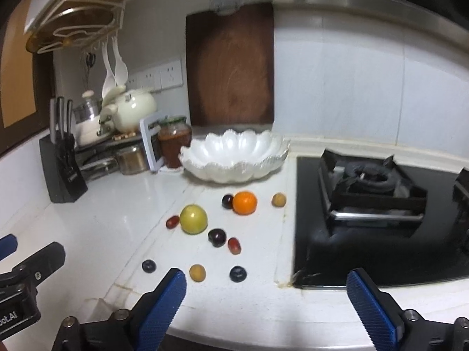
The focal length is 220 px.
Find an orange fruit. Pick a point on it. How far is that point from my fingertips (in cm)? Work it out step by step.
Where the fingertips would meet: pixel (267, 267), depth ≈ 12.9 cm
Orange fruit: pixel (245, 201), depth ≈ 37.6 cm
Ahead = object depth − fingertip depth = 37.6 − 12.9 = 24.7 cm
Right of the fingertips ≈ -3.7 cm
Down from the fingertips ≈ -4.8 cm
Distance = √(ahead² + right² + down²) = √(24.7² + (-3.7)² + (-4.8)²) = 25.4 cm
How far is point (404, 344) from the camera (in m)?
0.05
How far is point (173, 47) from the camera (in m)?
0.50
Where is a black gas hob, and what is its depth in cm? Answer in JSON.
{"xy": [421, 248], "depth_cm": 28.4}
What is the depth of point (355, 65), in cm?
48.3
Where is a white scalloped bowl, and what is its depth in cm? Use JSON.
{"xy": [210, 157], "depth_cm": 59.5}
